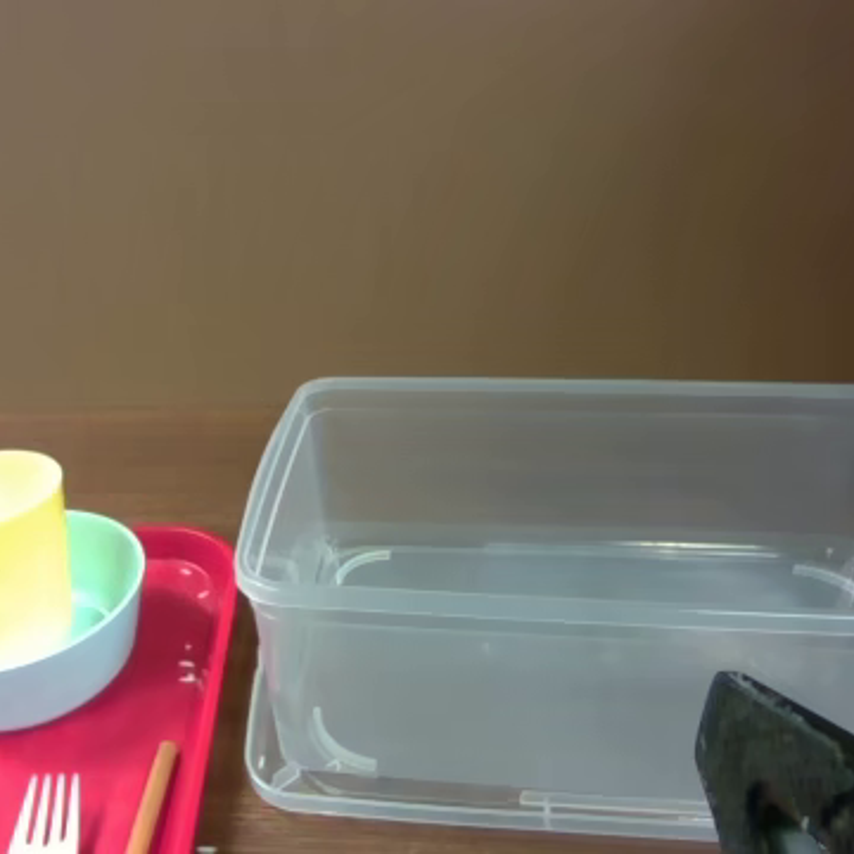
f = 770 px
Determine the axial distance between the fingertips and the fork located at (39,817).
About 0.127 metres.
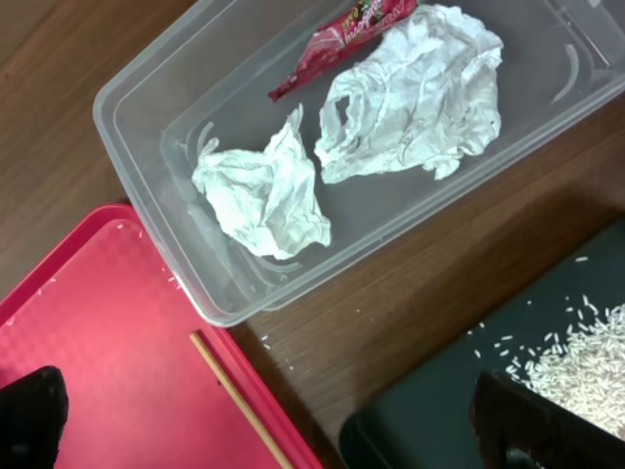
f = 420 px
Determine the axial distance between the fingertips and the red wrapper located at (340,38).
About 0.277 metres.
